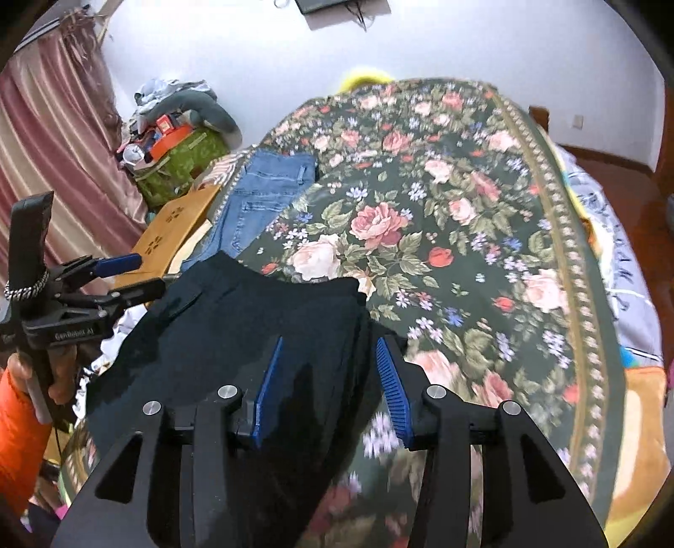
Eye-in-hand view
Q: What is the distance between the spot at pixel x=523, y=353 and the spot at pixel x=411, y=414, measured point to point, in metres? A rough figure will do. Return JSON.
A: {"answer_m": 0.21}
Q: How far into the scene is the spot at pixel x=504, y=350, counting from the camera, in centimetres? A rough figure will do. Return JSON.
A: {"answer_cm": 20}
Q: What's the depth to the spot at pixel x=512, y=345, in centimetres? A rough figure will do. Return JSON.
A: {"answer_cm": 20}
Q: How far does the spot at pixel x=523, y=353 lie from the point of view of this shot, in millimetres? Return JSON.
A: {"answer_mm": 193}
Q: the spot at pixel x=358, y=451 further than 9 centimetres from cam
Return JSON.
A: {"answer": true}
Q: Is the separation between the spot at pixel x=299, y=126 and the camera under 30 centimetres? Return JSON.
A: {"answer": false}
